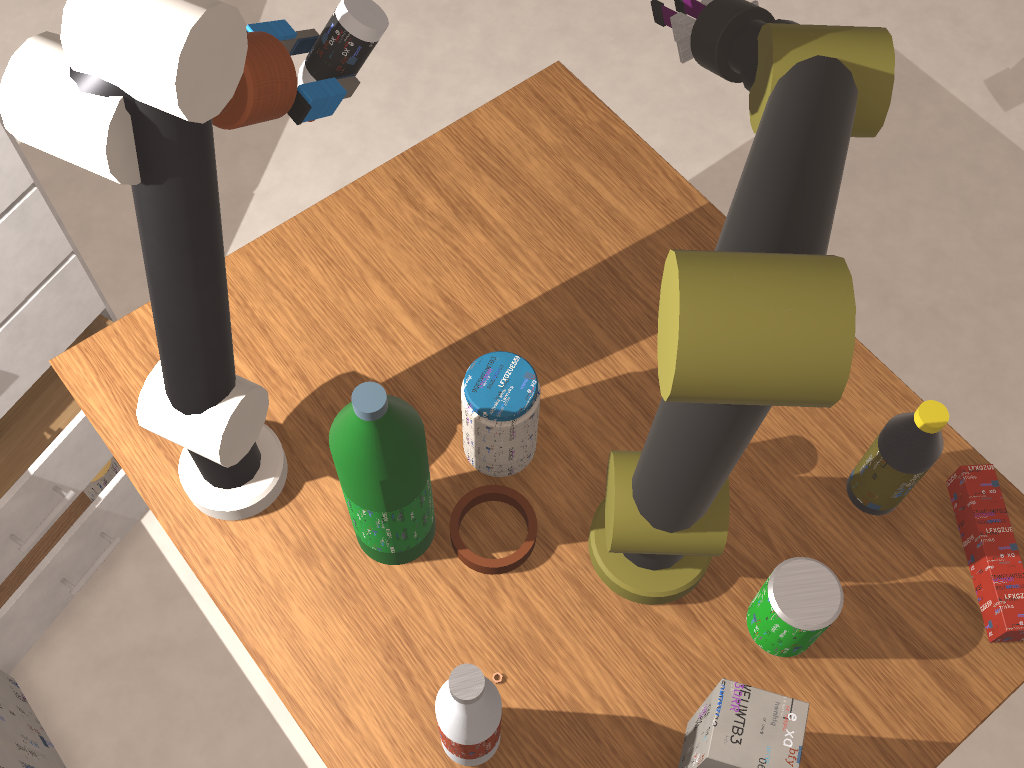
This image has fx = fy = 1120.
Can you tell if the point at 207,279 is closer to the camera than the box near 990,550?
Yep
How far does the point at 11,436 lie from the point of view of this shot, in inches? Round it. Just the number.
74
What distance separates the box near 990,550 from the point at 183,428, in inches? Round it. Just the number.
33
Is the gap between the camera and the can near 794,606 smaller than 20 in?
Nope
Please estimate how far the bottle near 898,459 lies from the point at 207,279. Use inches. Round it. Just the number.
27
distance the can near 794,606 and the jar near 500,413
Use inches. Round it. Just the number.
13
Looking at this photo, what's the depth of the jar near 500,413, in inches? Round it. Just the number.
44
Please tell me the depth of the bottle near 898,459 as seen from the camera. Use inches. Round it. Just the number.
44
